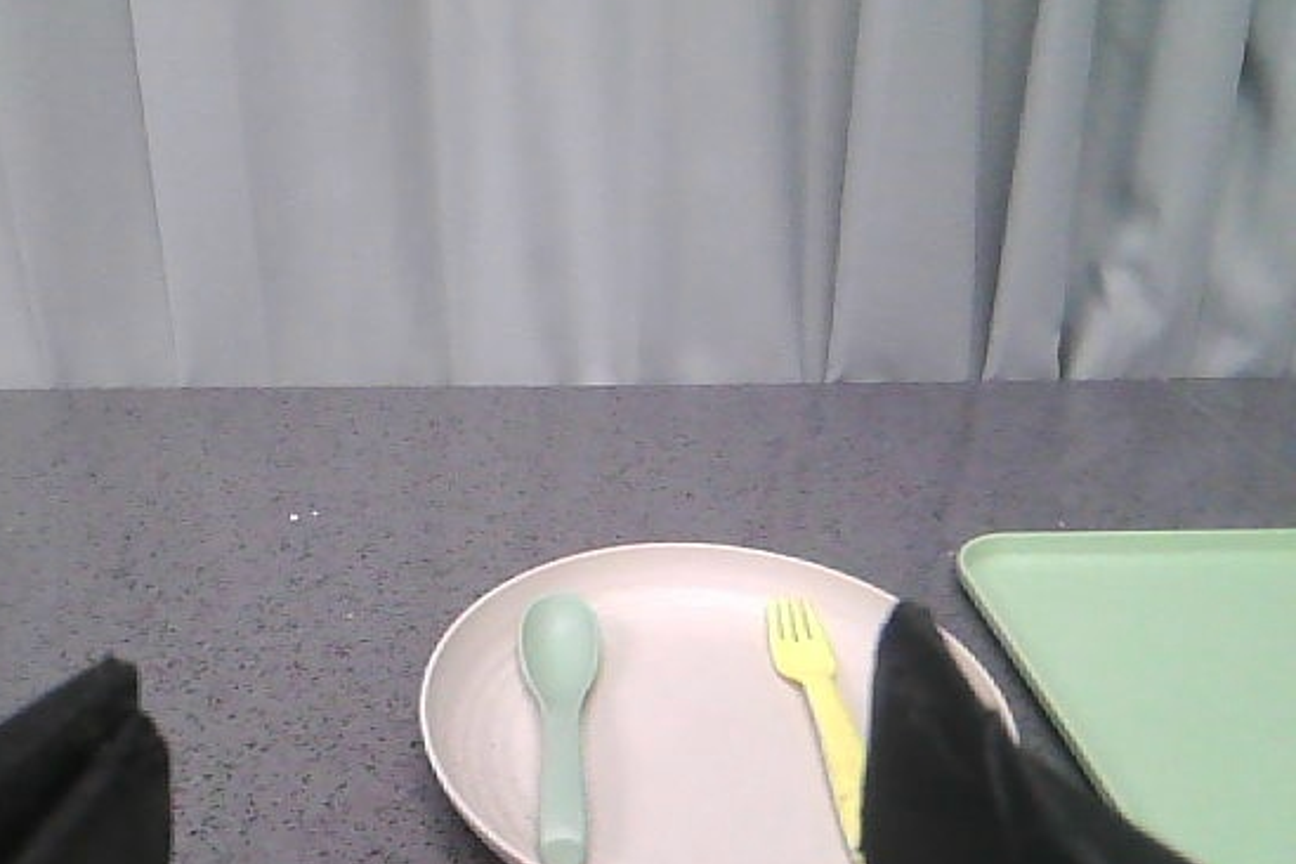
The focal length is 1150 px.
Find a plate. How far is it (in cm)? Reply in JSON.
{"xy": [716, 848], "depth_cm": 41.5}
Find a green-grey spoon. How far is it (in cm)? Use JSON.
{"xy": [558, 629], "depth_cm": 49.4}
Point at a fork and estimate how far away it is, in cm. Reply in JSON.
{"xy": [794, 631], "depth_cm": 50.8}
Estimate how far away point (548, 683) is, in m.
0.48
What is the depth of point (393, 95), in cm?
69.4
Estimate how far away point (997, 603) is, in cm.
54.4
